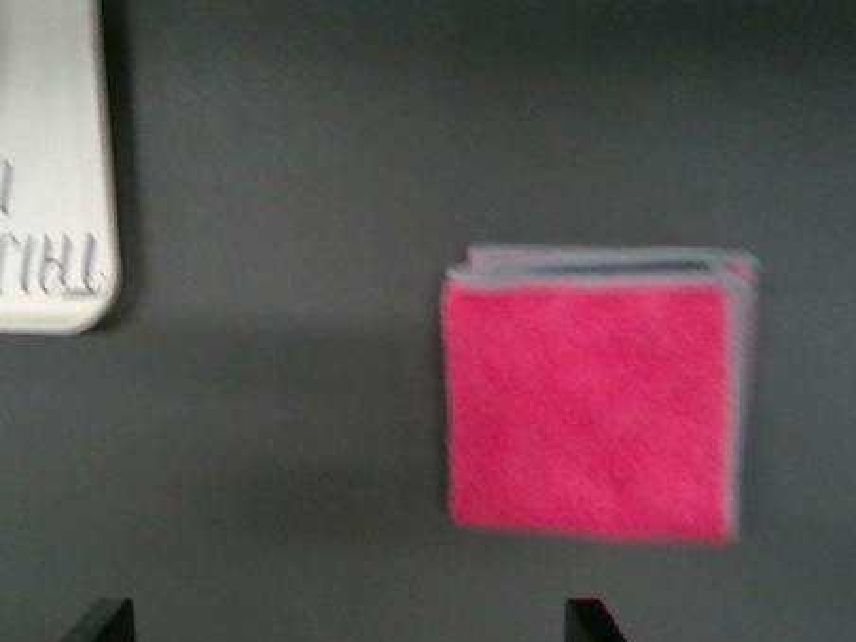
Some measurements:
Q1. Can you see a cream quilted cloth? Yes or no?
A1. No

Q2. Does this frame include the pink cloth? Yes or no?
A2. Yes

